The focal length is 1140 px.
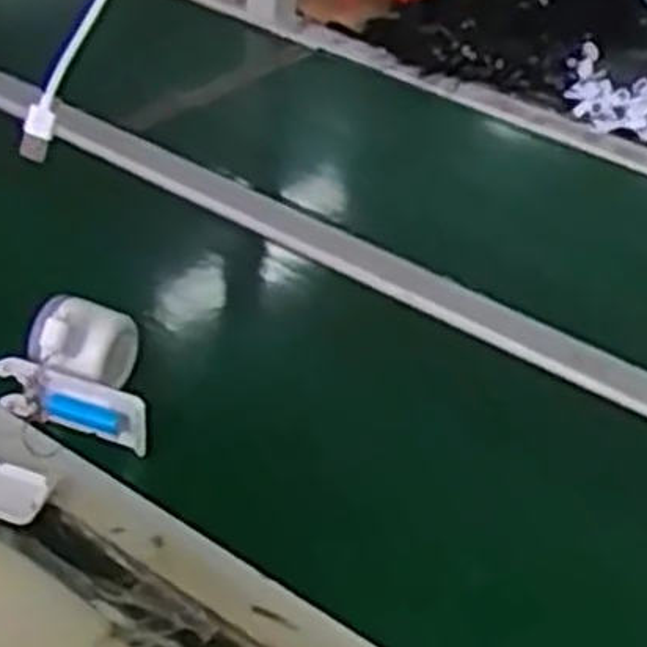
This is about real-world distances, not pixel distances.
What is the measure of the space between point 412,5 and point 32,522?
2.819ft

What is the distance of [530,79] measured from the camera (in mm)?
1241

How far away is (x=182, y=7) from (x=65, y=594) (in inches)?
34.30

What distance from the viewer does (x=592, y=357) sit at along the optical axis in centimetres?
87.6

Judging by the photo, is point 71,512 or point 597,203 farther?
point 597,203

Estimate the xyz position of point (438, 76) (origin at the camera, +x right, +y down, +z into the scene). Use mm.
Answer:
(116, -248, 1210)

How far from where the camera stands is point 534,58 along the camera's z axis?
4.143 ft

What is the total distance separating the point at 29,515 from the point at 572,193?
1.983 feet

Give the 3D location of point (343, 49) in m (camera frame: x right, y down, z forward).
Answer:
(0.019, -0.282, 1.240)

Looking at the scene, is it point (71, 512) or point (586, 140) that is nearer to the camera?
point (71, 512)

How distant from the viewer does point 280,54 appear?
4.067 feet

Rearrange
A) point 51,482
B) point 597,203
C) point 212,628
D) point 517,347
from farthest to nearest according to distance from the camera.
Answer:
point 597,203
point 517,347
point 51,482
point 212,628

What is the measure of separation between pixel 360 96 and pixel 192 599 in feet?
2.393

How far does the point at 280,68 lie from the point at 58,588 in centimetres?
76.2

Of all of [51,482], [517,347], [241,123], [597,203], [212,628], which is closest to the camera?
[212,628]

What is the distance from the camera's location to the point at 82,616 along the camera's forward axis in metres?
0.584

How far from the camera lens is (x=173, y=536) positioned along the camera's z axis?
2.129 ft

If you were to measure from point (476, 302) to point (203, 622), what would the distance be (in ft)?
1.318

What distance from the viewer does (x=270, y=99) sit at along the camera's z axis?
123.6cm

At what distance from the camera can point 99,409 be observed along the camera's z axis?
71.5cm

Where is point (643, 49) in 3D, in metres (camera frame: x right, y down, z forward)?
(0.362, -0.307, 1.372)

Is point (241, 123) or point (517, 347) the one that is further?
point (241, 123)

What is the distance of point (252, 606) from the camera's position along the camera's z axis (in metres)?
0.618
